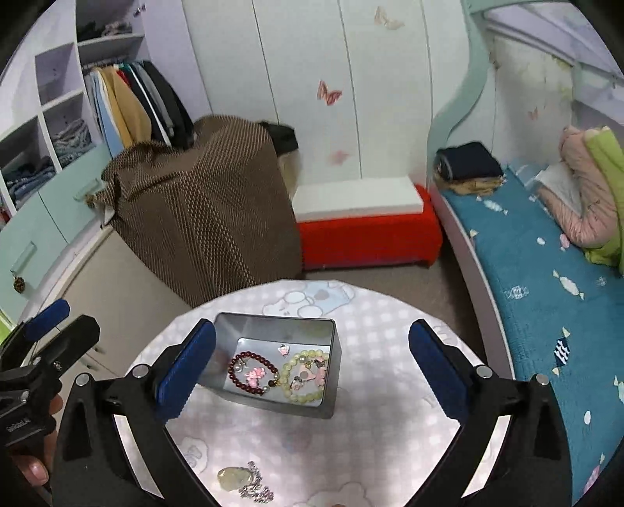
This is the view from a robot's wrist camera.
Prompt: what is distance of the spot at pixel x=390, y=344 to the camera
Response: approx. 270 mm

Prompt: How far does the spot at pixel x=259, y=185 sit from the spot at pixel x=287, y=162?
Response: approx. 480 mm

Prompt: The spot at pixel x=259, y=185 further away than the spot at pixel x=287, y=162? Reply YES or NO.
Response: NO

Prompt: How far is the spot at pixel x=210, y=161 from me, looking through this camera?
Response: approx. 603 mm

